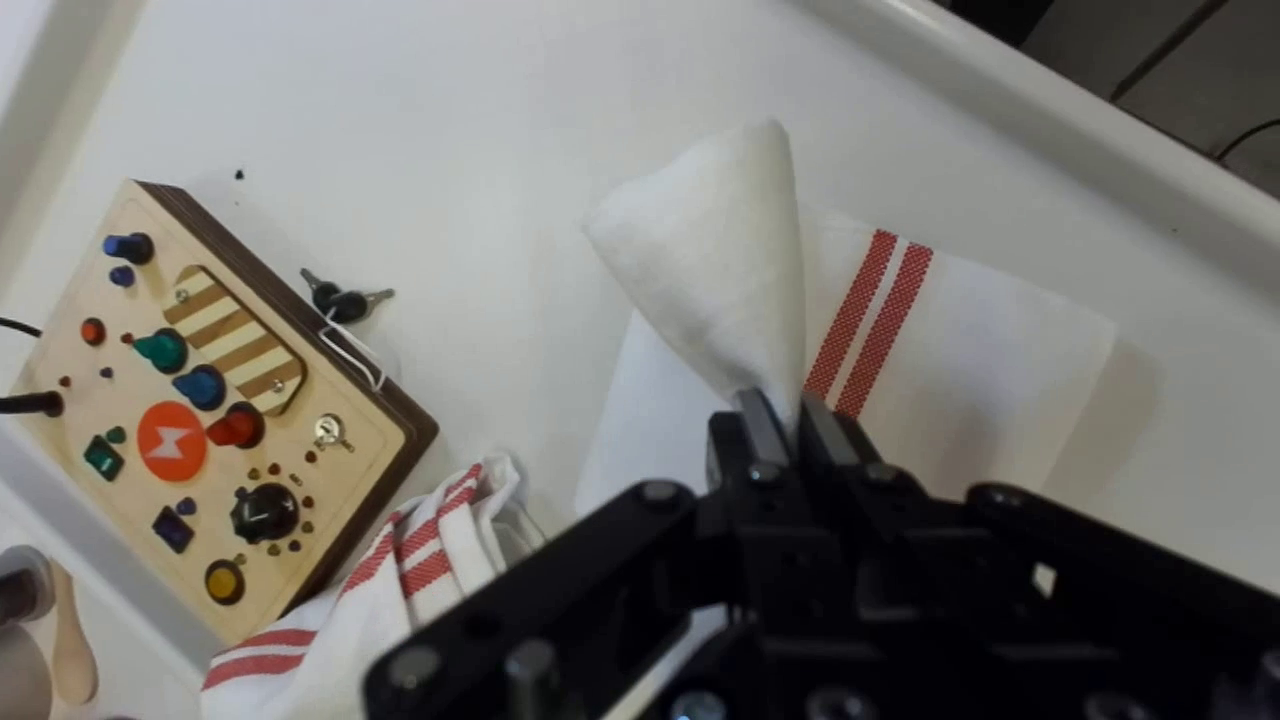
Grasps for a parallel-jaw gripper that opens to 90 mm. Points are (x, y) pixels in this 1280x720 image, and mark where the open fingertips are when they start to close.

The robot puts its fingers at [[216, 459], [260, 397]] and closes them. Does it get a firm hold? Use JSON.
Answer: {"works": true}

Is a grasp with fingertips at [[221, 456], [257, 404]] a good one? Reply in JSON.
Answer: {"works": true}

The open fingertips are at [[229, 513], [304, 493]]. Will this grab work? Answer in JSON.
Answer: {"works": true}

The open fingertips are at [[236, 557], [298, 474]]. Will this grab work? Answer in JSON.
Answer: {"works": true}

